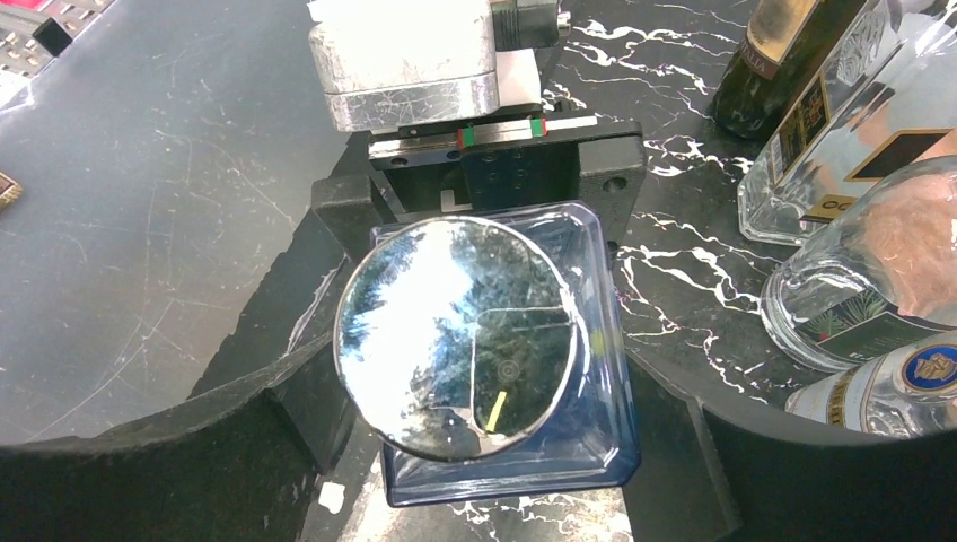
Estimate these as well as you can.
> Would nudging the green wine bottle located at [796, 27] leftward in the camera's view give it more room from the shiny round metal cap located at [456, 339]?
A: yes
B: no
B
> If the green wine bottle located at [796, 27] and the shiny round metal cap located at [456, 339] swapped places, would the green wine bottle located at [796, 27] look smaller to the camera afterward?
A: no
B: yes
A
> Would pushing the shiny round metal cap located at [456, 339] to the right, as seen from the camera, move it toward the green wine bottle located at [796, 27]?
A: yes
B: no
A
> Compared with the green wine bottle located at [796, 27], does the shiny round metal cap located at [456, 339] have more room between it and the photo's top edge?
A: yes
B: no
A
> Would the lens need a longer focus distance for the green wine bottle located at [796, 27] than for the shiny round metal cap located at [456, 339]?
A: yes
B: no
A
